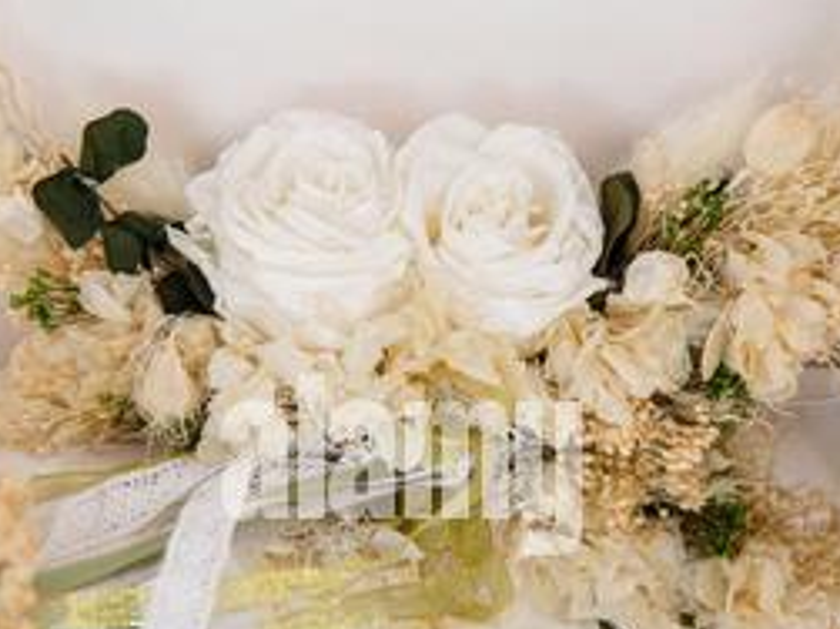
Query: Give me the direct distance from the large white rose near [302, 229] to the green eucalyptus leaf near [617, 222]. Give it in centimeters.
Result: About 8.4 centimeters.
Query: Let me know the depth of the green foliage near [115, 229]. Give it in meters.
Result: About 0.602 meters.
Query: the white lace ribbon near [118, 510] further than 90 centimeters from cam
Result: No.
